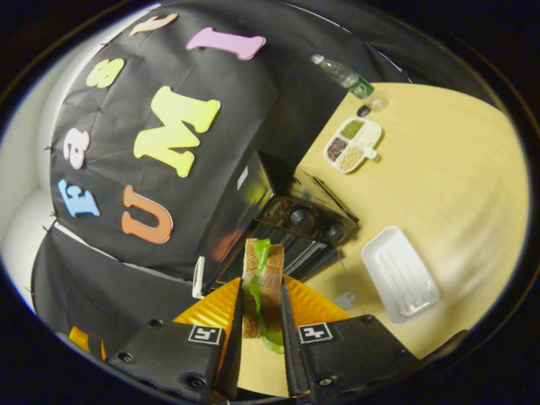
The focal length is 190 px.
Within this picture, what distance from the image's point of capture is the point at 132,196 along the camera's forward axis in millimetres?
664

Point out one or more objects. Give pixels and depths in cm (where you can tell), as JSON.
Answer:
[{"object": "table", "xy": [447, 169]}, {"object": "white tray", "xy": [400, 275], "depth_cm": 20.3}, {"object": "oven", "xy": [284, 225], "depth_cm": 27.4}, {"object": "sandwich", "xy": [262, 287], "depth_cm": 12.1}, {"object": "bottle", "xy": [343, 75]}, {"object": "divided dish", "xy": [351, 144], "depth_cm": 38.7}]

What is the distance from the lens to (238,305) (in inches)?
3.77

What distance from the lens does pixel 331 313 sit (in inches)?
3.16

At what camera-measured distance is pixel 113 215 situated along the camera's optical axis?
68.5 cm

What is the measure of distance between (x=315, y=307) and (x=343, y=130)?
0.477 meters

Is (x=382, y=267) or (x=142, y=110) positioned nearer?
(x=382, y=267)

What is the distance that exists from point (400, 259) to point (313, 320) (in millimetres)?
234

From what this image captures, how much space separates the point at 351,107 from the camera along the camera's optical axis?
17.15 inches

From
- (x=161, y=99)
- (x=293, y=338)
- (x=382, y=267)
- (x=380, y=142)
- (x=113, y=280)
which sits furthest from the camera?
(x=113, y=280)

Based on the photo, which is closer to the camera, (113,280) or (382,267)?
(382,267)

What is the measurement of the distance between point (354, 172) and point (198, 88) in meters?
0.609

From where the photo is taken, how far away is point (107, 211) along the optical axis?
0.664 meters

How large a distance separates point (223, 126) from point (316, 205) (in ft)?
1.687

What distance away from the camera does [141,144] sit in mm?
567

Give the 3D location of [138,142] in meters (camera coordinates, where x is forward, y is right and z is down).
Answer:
(0.558, -0.537, -0.287)

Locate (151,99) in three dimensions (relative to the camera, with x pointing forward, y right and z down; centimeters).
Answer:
(47.8, -45.7, -47.0)

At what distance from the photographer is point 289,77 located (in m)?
0.505
